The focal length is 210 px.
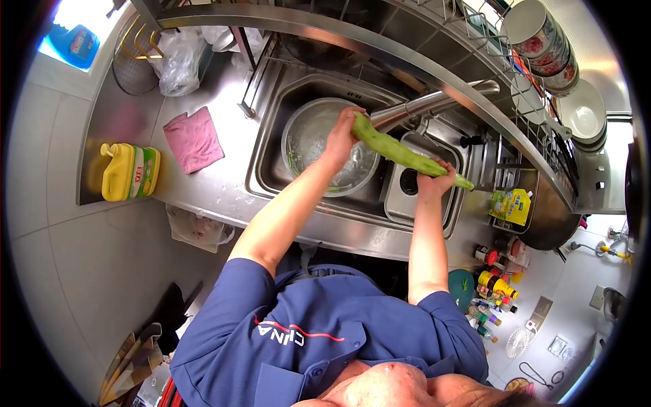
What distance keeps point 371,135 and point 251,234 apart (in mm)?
312

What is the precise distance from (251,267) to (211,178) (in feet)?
1.208

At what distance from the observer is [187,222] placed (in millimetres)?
686

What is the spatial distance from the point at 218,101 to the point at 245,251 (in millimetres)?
470

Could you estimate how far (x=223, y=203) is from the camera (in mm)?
548

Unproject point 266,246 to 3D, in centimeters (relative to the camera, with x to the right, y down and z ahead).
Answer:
(-10.1, 9.9, 34.8)

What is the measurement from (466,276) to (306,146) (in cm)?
86.2

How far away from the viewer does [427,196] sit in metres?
0.475

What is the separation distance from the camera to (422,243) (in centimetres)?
43.3

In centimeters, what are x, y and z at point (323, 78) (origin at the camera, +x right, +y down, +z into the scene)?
(-0.1, -35.3, 59.0)

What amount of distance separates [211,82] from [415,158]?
2.094 feet

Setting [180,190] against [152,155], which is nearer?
[152,155]

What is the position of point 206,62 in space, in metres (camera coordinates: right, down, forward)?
(-0.340, -0.374, 0.449)

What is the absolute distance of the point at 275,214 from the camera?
0.366 meters

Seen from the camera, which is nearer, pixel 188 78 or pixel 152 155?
pixel 188 78

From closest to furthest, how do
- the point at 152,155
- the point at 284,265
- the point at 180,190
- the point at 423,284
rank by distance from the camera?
1. the point at 423,284
2. the point at 152,155
3. the point at 180,190
4. the point at 284,265

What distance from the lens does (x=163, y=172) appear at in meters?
0.506

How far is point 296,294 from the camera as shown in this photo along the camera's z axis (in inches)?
11.11

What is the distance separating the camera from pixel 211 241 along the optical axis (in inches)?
27.76

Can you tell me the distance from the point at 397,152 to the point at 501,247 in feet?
2.465

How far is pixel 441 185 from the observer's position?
473 millimetres

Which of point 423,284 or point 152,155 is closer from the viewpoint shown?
point 423,284

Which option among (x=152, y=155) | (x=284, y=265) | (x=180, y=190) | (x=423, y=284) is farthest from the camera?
(x=284, y=265)
